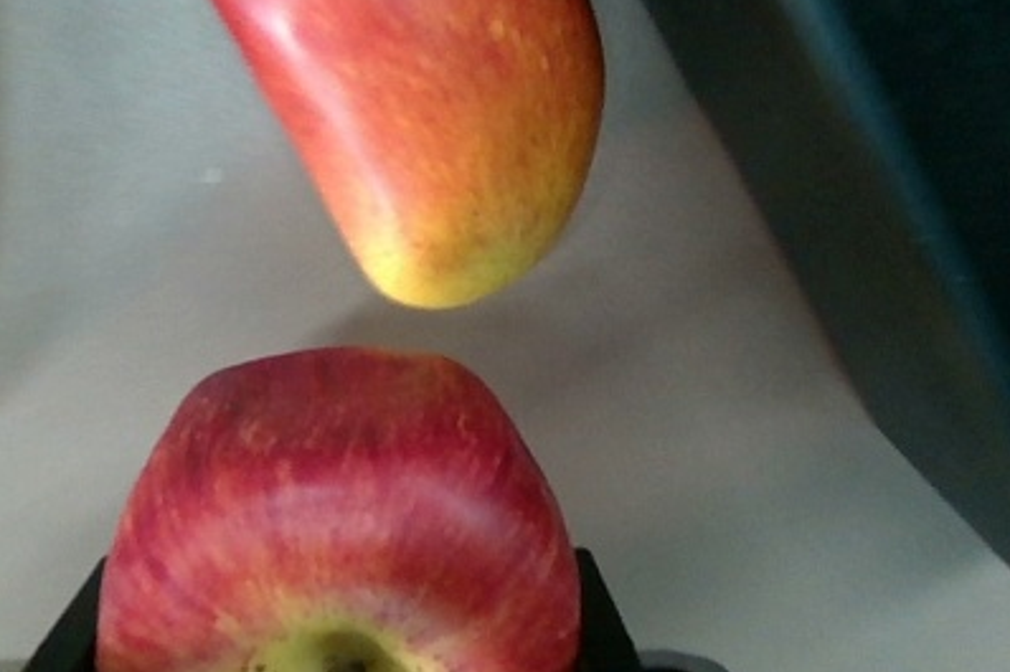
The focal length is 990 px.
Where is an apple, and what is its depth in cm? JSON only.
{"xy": [338, 594], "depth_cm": 12.5}
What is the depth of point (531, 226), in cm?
17.6
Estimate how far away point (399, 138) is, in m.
0.165
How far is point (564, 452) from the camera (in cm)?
22.9
